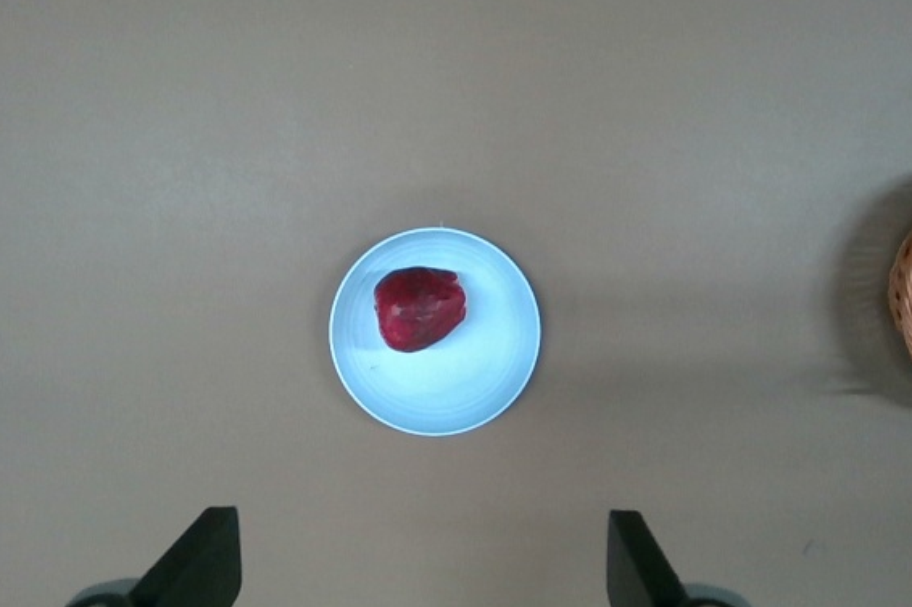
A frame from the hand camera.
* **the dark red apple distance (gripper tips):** 38cm
